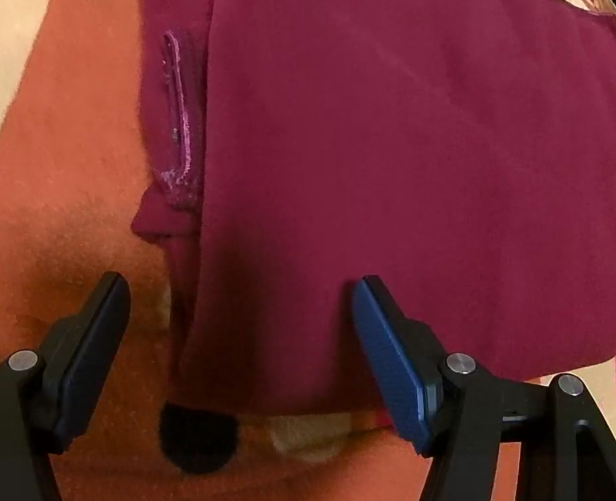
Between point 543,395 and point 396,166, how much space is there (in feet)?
0.34

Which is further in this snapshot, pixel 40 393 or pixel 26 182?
pixel 26 182

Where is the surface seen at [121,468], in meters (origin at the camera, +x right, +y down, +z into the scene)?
(-0.057, 0.076, 0.113)

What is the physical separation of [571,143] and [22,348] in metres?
0.28

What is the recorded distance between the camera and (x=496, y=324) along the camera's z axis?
159 mm

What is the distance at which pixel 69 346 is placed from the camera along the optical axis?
0.07 m

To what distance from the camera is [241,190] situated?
0.13 meters

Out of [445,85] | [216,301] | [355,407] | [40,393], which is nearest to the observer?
[40,393]

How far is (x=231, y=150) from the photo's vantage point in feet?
0.41

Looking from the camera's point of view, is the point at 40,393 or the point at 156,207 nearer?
the point at 40,393

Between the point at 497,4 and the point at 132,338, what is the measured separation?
0.862 ft

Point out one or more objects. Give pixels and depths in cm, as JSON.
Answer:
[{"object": "maroon garment", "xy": [411, 147], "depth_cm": 16.2}]

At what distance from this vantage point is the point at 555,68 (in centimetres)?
20.8

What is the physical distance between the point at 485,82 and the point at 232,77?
13.6cm

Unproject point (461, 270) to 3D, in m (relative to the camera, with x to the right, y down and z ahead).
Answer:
(0.062, 0.010, 0.159)

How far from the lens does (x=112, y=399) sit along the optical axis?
0.12m

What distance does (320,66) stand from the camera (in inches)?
5.94

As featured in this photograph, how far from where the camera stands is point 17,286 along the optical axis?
115mm
